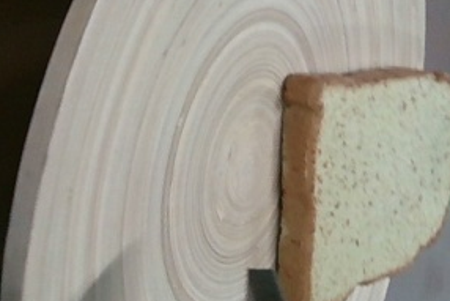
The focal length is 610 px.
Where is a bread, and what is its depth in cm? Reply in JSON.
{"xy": [370, 137], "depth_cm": 29.4}
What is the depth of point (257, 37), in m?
0.243
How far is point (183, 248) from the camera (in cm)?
21.8
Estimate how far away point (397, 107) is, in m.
0.308
